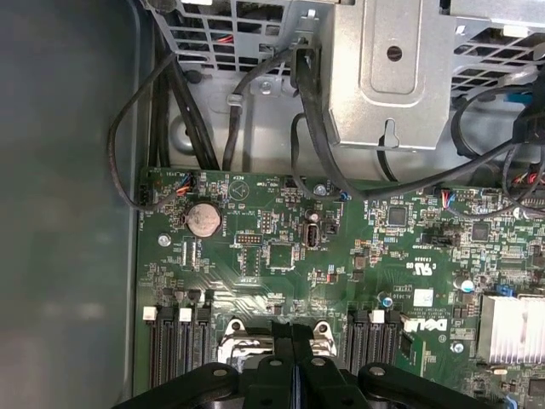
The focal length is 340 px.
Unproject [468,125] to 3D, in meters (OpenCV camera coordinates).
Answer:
(0.139, -0.059, 0.235)

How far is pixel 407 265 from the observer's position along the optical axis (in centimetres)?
22.2

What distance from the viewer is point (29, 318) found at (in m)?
0.104

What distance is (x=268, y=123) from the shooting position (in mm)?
225

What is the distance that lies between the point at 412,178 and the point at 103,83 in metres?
0.195

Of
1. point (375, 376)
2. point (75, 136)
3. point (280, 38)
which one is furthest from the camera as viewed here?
point (280, 38)

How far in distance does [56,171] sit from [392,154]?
0.641 feet

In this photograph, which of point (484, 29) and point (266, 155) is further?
point (266, 155)

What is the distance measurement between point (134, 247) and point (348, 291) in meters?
0.139

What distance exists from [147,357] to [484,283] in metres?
0.228

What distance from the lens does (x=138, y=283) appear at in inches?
8.27

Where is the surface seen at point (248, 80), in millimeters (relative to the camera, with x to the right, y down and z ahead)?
(-14, -80, 210)

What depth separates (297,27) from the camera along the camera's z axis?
150 millimetres

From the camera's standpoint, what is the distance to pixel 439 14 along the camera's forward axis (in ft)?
0.430

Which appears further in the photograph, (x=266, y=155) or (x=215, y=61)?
(x=266, y=155)

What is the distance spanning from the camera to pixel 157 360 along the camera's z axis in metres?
0.211

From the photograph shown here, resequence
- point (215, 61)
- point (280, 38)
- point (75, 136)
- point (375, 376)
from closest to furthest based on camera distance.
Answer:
1. point (375, 376)
2. point (75, 136)
3. point (280, 38)
4. point (215, 61)

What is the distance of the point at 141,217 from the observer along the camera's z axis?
20.8 centimetres

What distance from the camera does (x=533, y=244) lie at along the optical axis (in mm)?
228

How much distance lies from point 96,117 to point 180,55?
7.1 cm

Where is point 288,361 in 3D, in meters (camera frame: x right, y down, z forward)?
(0.006, 0.052, 0.114)

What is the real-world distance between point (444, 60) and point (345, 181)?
65mm
